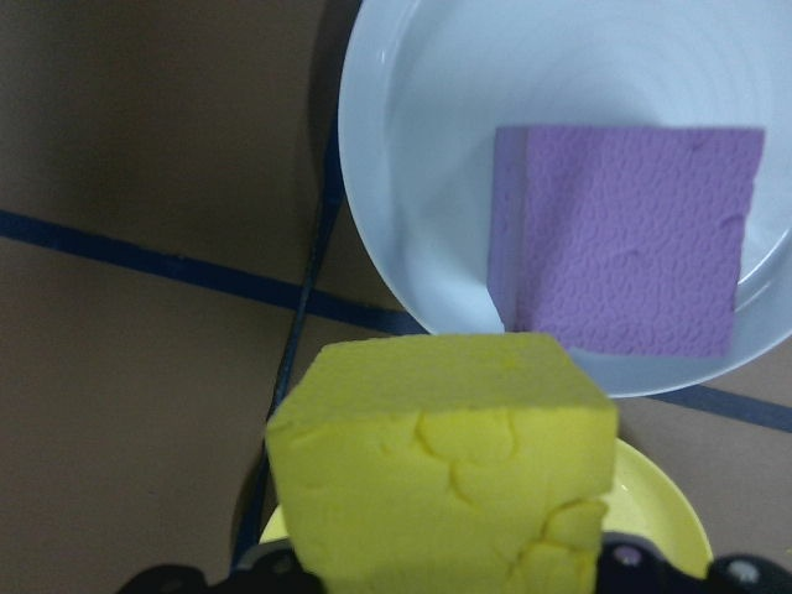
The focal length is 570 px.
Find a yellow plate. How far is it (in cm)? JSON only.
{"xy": [655, 520], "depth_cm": 25.0}
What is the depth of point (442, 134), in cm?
21.1
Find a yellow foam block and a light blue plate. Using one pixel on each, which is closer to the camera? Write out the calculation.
Yellow foam block: pixel (447, 457), depth ≈ 10.1 cm
Light blue plate: pixel (421, 150), depth ≈ 21.2 cm
Compare the depths: 10.1 < 21.2
Closer to the camera: yellow foam block
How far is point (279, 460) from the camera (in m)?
0.102
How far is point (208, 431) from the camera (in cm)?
24.7
